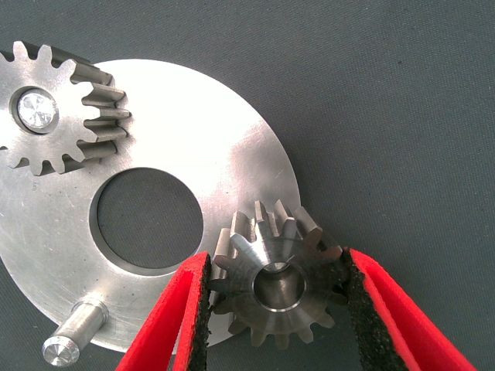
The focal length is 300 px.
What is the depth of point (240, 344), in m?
0.154
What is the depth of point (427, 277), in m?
0.148
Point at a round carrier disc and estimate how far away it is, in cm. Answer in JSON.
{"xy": [193, 131], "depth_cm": 12.2}
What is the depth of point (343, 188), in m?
0.136
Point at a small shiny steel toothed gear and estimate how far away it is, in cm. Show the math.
Pixel: (60, 114)
Edges: (64, 52), (64, 171)
Apparent span = 171 - 52 = 119 px
Real span ≈ 3.9 cm
Depth = focal length × real span / apparent span = 300 × 3.9 / 119 = 9.8 cm
